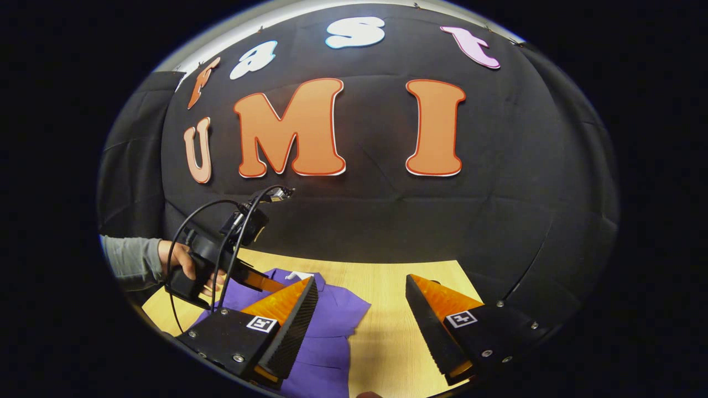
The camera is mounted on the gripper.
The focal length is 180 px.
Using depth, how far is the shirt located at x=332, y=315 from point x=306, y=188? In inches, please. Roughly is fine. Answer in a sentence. The segment joining the shirt located at x=332, y=315 and point x=306, y=188 has a length of 16 in.
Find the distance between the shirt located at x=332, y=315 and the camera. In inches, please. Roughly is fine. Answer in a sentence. The image puts the shirt located at x=332, y=315 at a depth of 14 in.
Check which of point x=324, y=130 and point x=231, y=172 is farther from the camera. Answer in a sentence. Of the two, point x=324, y=130 and point x=231, y=172, the farther is point x=231, y=172.
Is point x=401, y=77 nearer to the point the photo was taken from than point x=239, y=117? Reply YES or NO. YES
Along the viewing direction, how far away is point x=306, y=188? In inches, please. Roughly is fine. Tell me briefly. Along the camera's viewing axis, point x=306, y=188 is 20 in out.
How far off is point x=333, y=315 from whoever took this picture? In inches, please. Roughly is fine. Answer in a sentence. From the viewpoint of this photo, point x=333, y=315 is 14 in away.
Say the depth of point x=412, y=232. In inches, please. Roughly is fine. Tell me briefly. Point x=412, y=232 appears at a camera distance of 22 in.
